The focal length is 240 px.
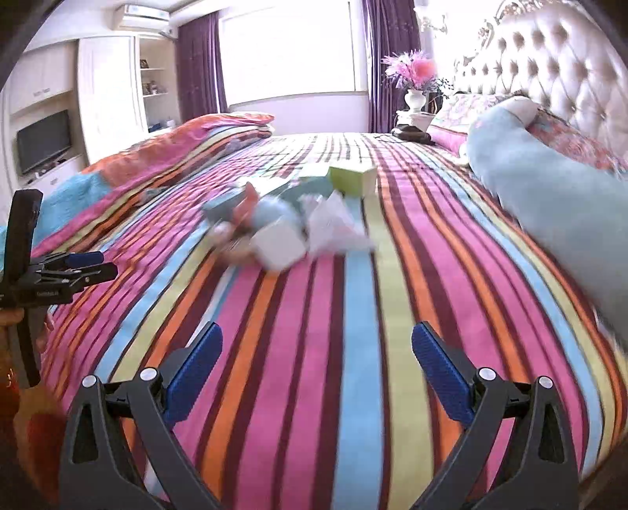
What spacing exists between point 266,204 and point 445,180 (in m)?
0.48

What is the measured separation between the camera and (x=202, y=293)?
26.9 centimetres

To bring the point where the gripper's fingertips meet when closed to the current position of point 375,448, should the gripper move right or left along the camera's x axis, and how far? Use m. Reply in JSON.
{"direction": "right", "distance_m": 0.039}

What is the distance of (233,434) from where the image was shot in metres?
0.14

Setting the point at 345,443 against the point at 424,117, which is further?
the point at 424,117

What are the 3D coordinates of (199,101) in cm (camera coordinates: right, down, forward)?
(-147.4, -196.7, 227.1)

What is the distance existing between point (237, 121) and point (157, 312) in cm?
114.3

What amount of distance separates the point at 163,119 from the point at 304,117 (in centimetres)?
193.9

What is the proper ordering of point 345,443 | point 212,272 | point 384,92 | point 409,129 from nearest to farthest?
1. point 345,443
2. point 212,272
3. point 409,129
4. point 384,92

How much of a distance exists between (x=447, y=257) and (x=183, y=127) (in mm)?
1011

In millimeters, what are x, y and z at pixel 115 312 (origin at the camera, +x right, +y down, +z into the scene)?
(-280, 73, 242)

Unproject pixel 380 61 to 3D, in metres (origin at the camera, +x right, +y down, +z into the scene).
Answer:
(0.630, -1.990, 1.771)

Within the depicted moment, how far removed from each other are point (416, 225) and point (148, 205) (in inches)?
26.68

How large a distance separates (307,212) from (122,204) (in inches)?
21.96

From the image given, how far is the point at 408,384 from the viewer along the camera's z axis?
167mm

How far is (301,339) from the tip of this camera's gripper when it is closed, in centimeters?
9.3

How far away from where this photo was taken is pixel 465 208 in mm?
418

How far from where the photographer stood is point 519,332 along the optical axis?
181 millimetres

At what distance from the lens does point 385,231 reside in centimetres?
35.4

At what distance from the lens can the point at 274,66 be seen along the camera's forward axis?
2.12m

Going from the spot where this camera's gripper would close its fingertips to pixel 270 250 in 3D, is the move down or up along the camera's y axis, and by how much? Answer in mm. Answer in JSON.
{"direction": "up", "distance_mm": 47}

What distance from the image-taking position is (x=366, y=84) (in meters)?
2.15

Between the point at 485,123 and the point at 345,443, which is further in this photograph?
the point at 485,123

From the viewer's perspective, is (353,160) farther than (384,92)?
No

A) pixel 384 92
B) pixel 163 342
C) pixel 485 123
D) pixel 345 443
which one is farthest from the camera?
pixel 384 92

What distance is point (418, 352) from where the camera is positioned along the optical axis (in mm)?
103

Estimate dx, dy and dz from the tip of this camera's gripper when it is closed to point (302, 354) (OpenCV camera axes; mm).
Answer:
(-15, 46, 72)
